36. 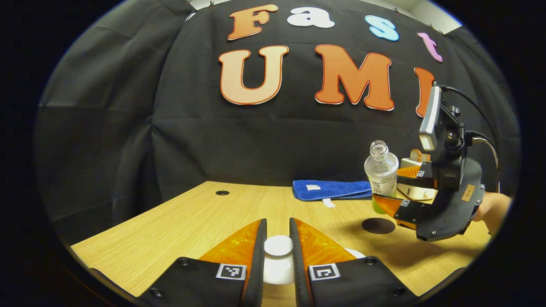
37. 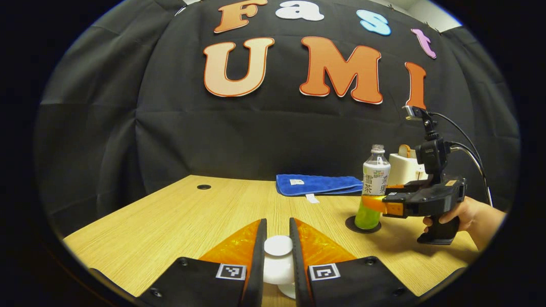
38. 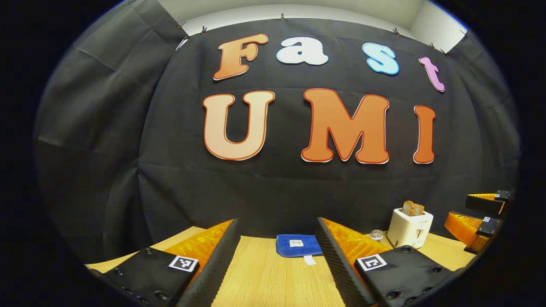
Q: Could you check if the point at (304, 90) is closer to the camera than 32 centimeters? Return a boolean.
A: false
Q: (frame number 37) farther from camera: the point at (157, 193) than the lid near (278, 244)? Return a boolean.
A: true
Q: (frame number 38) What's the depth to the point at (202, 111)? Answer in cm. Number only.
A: 63.6
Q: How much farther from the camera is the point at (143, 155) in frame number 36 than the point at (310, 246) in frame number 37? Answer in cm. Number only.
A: 45.6
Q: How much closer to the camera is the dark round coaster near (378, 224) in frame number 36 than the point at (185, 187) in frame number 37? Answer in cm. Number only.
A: 22.2
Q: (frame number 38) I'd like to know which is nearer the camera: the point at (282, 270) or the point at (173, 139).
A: point at (282, 270)
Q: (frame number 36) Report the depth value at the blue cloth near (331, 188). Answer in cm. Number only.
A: 59.1
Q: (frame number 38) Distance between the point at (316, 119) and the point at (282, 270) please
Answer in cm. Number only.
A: 60.9
